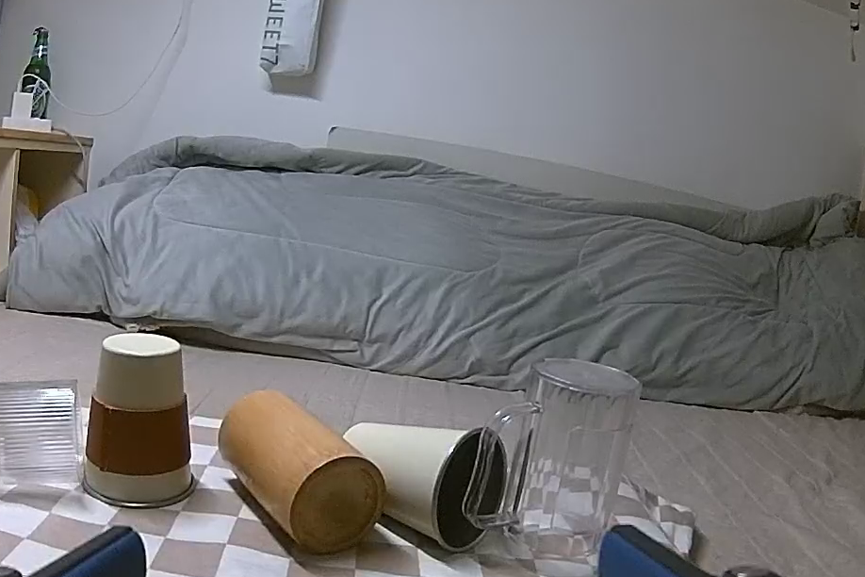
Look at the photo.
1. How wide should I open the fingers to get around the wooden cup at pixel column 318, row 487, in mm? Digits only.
64
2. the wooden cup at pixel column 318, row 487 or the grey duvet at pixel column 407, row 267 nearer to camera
wooden cup
